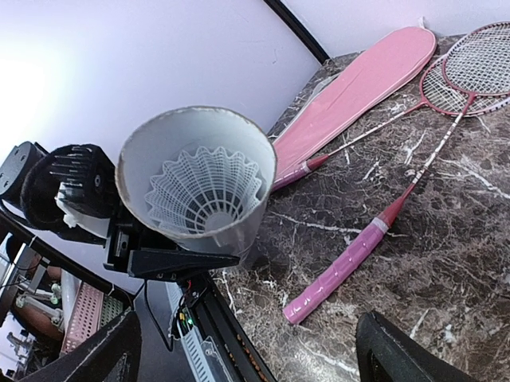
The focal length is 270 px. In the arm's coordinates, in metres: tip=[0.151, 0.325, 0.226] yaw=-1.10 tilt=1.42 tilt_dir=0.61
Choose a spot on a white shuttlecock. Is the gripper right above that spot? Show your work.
White shuttlecock: at (203, 191)
Where the gripper would land: (402, 378)
Offset right in the picture ≈ -0.024 m
Offset up in the picture ≈ 0.091 m
Picture right, in the arm's axes = (cos(yaw), sin(yaw)) = (cos(-1.10), sin(-1.10)) = (0.454, -0.891)
Picture up, in the arm's axes = (-sin(yaw), cos(yaw)) = (0.891, 0.454)
Move = offset right · picture right + offset up · picture up = -0.024 · (0.454, -0.891) + 0.091 · (0.891, 0.454) = (0.070, 0.063) m
Target = tip + move = (0.151, 0.325) + (0.070, 0.063) = (0.221, 0.388) m
Length of the move = √(0.070² + 0.063²) = 0.094 m
Lined up (within 0.02 m)? 0.094 ≥ 0.02, so no
